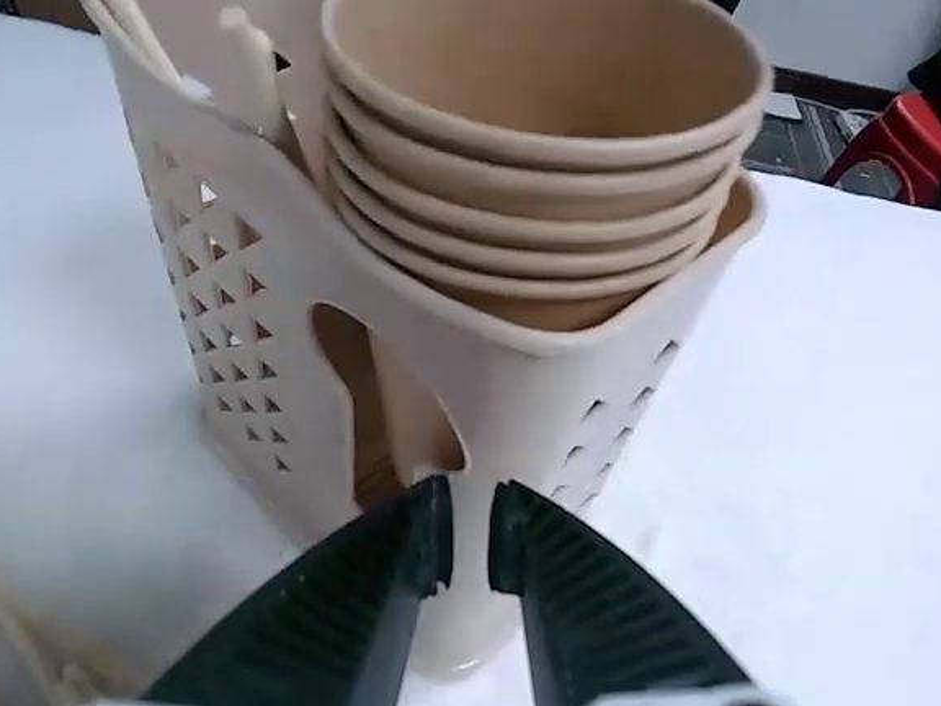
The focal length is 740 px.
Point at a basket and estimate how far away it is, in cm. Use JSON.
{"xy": [294, 311], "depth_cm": 16.1}
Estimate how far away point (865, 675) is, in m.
0.254
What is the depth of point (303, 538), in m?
0.251
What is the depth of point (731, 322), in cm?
35.6
